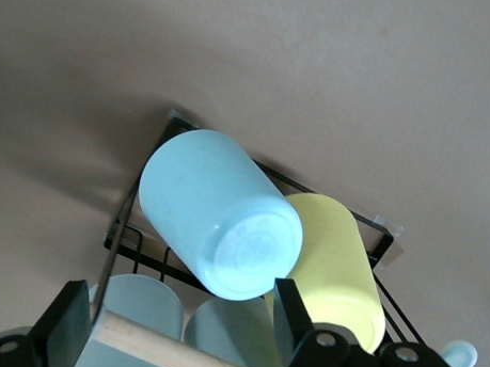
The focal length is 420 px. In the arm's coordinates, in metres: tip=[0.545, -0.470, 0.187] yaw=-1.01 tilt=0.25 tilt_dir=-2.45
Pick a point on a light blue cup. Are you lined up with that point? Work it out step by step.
Light blue cup: pixel (220, 213)
Spot straight below the gripper: (184, 234)
Offset right in the picture ~ 0.018 m
Offset up in the picture ~ 0.014 m
Picture right, in the arm's axes = (cos(yaw), sin(yaw)) = (cos(-1.01), sin(-1.01)) = (0.532, -0.847)
Picture up, in the arm's axes = (-sin(yaw), cos(yaw)) = (0.847, 0.532)
Move = offset right * picture right + offset up * picture up = 0.018 * (0.532, -0.847) + 0.014 * (0.847, 0.532) = (0.021, -0.008) m
Target = tip + move = (0.545, -0.470) + (0.021, -0.008) = (0.566, -0.478) m
Length of the move = sqrt(0.021**2 + (-0.008)**2) = 0.022 m
Lined up (within 0.02 m)? 0.022 >= 0.02, so no
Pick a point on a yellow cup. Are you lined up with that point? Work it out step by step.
Yellow cup: pixel (331, 273)
Spot straight below the gripper: (184, 234)
Offset right in the picture ~ 0.077 m
Offset up in the picture ~ -0.028 m
Picture right, in the arm's axes = (cos(yaw), sin(yaw)) = (cos(-1.01), sin(-1.01)) = (0.532, -0.847)
Picture up, in the arm's axes = (-sin(yaw), cos(yaw)) = (0.847, 0.532)
Move = offset right * picture right + offset up * picture up = 0.077 * (0.532, -0.847) + (-0.028) * (0.847, 0.532) = (0.017, -0.080) m
Target = tip + move = (0.545, -0.470) + (0.017, -0.080) = (0.562, -0.550) m
Length of the move = sqrt(0.017**2 + (-0.080)**2) = 0.082 m
Lined up (within 0.02 m)? 0.082 >= 0.02, so no
